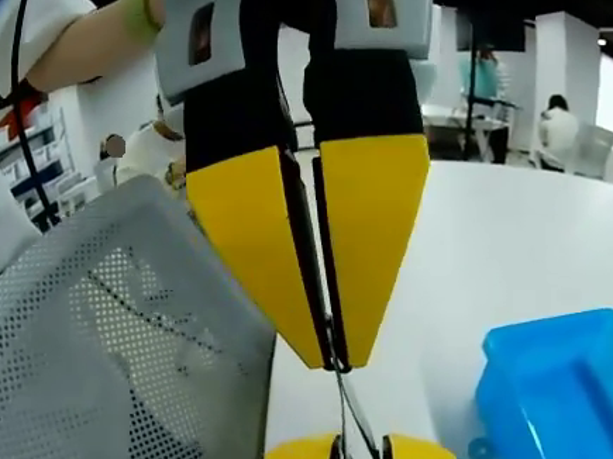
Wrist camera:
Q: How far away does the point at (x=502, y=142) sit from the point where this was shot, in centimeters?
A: 204.8 cm
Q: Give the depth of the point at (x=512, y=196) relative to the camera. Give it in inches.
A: 17.0 in
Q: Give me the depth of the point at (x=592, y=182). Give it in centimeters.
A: 54.4 cm
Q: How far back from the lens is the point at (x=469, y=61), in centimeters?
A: 143.5 cm
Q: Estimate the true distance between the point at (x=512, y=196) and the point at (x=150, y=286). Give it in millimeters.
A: 534 mm
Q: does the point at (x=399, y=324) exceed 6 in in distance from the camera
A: yes
